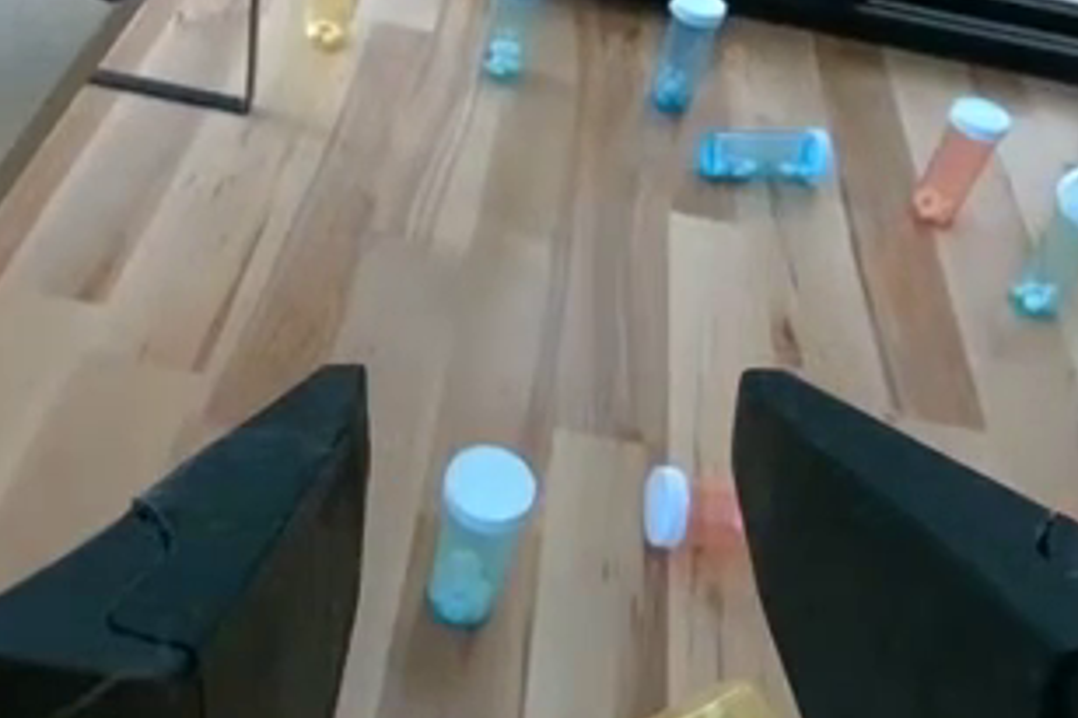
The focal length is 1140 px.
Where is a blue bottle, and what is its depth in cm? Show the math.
Pixel: (747, 152)
Endpoints: (698, 157), (834, 157)
Span in pixels = 834 - 698 = 136 px
Real span ≈ 6.8 cm
Distance from the camera = focal length · real span / span in pixels = 1140 · 6.8 / 136 = 57.0 cm
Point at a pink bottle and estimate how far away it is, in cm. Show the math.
Pixel: (978, 124)
Endpoints: (919, 219), (989, 102)
Span in pixels = √((989 - 919)² + (219 - 102)²) = 136 px
Real span ≈ 6.6 cm
Distance from the camera = focal length · real span / span in pixels = 1140 · 6.6 / 136 = 55.3 cm
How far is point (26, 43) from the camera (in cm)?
31.1
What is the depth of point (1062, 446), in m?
0.457
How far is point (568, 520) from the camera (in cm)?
39.5
